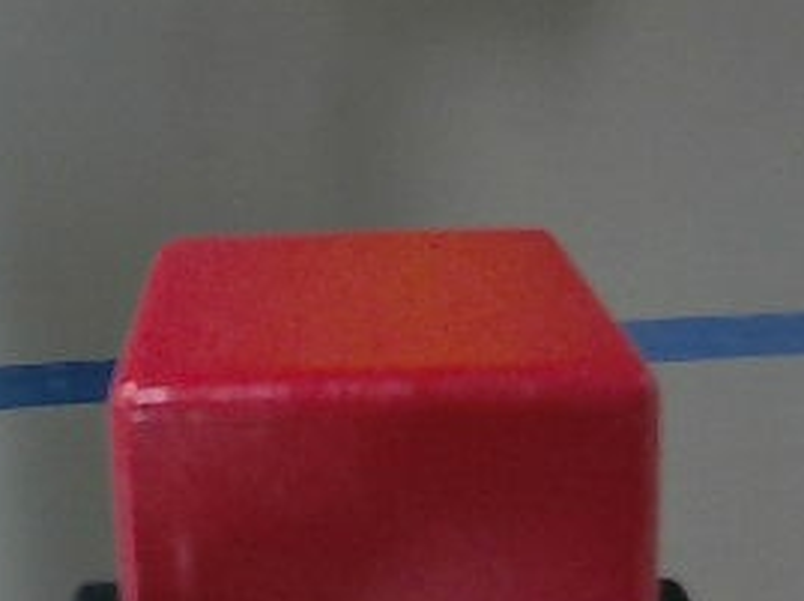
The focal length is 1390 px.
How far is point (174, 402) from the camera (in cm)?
12.5
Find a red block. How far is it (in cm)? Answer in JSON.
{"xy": [387, 438], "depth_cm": 12.5}
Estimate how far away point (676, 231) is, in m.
0.302
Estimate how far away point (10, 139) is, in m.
0.292
